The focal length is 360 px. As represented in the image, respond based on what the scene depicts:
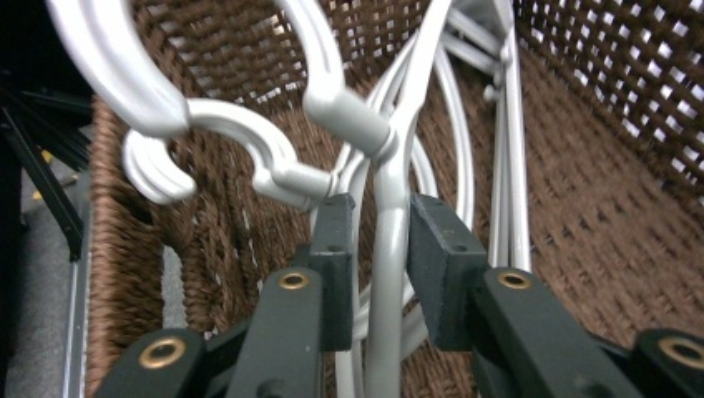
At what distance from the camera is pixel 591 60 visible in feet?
0.751

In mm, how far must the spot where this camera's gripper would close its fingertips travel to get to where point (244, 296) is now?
121

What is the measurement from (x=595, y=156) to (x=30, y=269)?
1.238m

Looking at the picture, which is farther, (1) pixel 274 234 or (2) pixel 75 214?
(2) pixel 75 214

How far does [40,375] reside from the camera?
78.7cm

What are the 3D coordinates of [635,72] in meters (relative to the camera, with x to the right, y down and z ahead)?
(0.161, -0.072, 0.203)

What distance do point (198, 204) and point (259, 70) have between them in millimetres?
127

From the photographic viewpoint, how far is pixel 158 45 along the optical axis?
0.209 metres

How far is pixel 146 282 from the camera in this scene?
0.405 ft

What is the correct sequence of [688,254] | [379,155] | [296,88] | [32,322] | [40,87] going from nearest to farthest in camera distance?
[379,155] < [688,254] < [296,88] < [32,322] < [40,87]

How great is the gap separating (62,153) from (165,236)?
4.034ft

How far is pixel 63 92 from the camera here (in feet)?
3.325

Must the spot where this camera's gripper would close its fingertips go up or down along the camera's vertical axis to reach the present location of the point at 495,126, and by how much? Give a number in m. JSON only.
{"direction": "up", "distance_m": 0.057}

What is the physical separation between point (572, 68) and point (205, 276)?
0.266m

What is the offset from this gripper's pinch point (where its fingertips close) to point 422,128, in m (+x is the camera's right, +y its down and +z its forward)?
(0.040, -0.057, 0.140)

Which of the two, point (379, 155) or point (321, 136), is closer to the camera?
point (379, 155)

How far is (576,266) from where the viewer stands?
0.193 m

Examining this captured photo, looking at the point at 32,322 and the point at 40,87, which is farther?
the point at 40,87

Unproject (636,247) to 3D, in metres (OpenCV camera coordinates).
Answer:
(0.154, 0.026, 0.193)

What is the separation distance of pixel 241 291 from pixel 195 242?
0.155 feet

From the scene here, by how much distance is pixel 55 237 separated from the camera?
980mm

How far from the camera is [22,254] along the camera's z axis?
0.960 meters

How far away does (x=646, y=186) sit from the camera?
0.682 feet

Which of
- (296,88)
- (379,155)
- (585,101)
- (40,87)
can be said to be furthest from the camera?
(40,87)

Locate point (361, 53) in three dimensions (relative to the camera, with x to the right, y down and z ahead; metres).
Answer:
(0.007, -0.112, 0.277)

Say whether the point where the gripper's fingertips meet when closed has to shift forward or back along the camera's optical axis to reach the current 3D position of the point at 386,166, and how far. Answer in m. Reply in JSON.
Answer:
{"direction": "back", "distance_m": 0.022}

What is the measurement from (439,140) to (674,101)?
0.410ft
